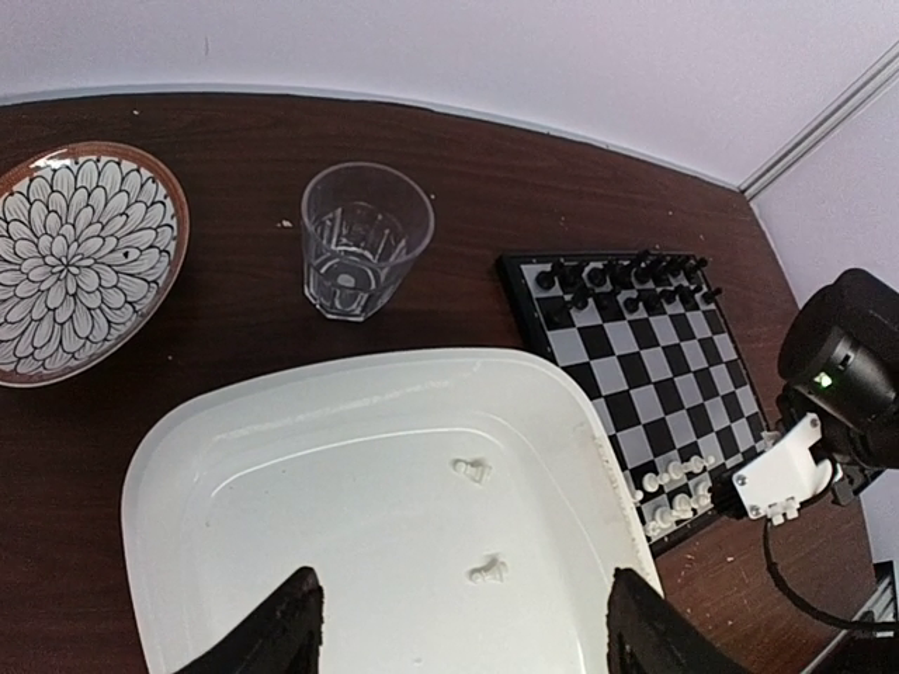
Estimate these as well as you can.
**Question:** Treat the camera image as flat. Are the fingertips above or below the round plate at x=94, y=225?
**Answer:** below

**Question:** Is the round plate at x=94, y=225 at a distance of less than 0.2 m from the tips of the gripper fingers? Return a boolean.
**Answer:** false

